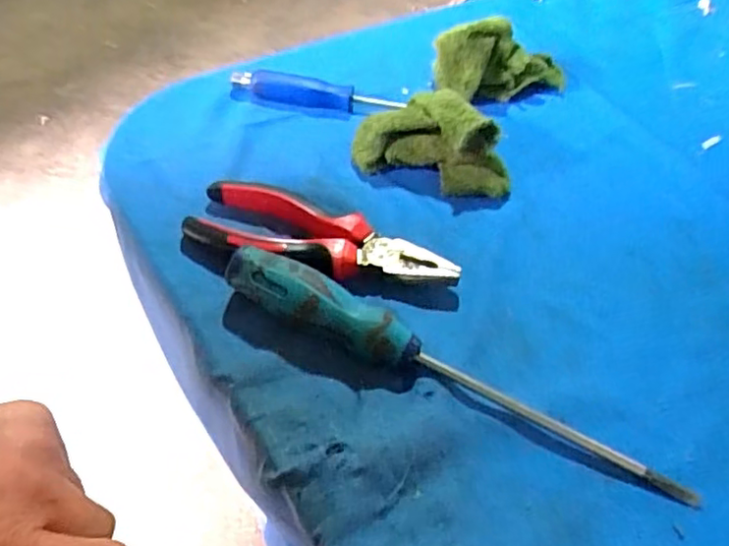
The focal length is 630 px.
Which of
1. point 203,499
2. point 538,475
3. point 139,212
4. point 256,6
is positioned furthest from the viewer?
point 256,6

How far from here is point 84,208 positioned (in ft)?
4.360

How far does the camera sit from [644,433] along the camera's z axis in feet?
1.040

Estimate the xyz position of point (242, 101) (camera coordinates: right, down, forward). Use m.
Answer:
(-0.090, -0.126, 0.466)

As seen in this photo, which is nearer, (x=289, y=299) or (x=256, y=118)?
(x=289, y=299)

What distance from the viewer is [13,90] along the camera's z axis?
1.507 metres

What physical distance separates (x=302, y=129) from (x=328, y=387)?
0.212 m

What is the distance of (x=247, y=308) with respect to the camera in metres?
0.342

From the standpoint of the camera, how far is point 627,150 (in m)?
0.473

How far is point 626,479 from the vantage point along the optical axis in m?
0.296

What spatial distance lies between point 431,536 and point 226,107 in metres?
0.329

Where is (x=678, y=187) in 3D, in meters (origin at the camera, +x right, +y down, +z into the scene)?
(0.224, -0.061, 0.449)

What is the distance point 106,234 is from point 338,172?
106.3cm

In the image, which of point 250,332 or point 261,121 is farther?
point 261,121

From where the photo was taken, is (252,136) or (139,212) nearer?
(139,212)

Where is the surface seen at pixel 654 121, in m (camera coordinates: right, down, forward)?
(0.228, -0.119, 0.494)

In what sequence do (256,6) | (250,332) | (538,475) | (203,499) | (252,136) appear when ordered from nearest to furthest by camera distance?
1. (538,475)
2. (250,332)
3. (252,136)
4. (203,499)
5. (256,6)

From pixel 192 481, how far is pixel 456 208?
0.739 m

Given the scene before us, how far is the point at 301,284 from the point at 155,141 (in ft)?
0.640

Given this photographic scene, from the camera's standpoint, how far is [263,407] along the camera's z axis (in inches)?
12.14

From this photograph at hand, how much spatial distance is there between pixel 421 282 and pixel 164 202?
172 millimetres

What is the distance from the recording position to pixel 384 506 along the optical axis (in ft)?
0.916

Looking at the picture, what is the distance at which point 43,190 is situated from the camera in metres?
1.325
